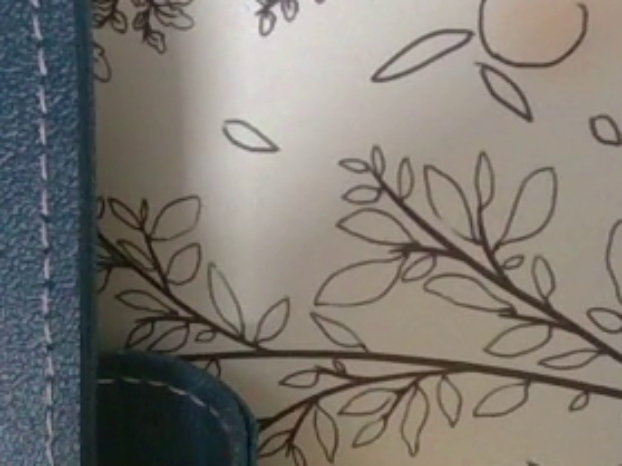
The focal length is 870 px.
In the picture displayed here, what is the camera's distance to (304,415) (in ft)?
0.300

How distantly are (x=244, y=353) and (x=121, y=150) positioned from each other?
0.080ft

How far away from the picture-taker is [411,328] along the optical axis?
8.7 centimetres

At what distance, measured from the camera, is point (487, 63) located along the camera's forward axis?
0.079m

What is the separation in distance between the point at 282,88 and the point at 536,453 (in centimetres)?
4.3

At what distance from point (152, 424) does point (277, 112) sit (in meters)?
0.035

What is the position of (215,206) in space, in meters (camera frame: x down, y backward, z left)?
(-0.003, -0.087, 0.010)

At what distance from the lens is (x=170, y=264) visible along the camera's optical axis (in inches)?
3.52

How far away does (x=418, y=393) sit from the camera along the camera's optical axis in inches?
3.49

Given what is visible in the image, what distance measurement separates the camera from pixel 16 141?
0.074 meters

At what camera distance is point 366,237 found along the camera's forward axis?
3.35 inches

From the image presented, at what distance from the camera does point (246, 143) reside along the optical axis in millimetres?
85

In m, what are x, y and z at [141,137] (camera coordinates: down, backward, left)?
(-0.010, -0.086, 0.017)

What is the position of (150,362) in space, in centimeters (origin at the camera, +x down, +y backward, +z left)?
(1.4, -9.1, 1.7)

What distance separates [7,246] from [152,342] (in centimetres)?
2.1

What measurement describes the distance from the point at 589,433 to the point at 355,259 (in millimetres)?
28

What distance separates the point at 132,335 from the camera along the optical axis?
9.2 cm
